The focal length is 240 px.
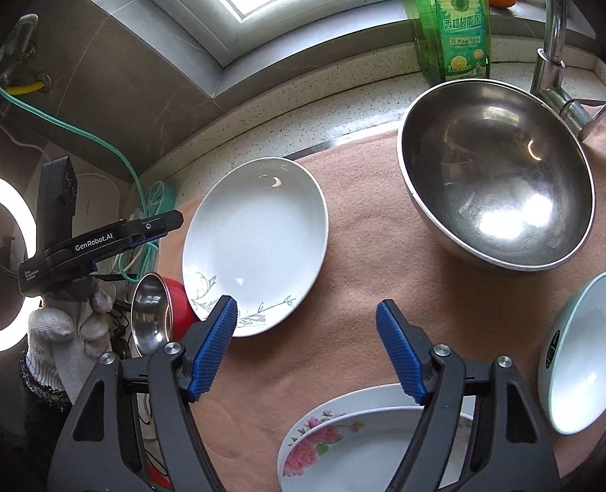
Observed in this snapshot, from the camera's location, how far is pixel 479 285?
0.462 feet

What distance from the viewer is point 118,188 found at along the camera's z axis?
45.5cm

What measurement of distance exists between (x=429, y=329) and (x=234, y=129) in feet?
1.306

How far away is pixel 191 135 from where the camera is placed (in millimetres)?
379

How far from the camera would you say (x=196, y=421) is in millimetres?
226

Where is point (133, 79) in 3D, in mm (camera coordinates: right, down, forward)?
(-262, -255, 230)

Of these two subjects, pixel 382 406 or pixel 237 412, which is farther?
pixel 237 412

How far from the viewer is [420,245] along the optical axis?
0.172 meters

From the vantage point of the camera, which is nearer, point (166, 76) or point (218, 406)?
point (218, 406)

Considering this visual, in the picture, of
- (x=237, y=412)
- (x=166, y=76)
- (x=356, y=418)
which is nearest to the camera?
(x=356, y=418)

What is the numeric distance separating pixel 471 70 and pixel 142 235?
381 millimetres

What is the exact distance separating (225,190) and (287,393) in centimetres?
22.6

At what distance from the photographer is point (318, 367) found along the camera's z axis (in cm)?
18.5

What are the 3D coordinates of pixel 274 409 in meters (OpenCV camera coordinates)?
(-0.027, 0.156, 0.188)

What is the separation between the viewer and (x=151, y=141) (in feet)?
1.222

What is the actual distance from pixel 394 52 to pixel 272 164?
0.238 metres

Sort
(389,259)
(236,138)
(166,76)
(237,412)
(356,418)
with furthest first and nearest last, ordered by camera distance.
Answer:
(236,138) > (166,76) > (237,412) > (389,259) > (356,418)

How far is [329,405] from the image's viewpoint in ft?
0.480

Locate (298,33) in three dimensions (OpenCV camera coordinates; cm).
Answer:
(-0.8, -34.0, 27.0)

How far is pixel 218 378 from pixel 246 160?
0.308m

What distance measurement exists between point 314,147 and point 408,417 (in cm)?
30.4

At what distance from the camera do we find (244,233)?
0.259 m
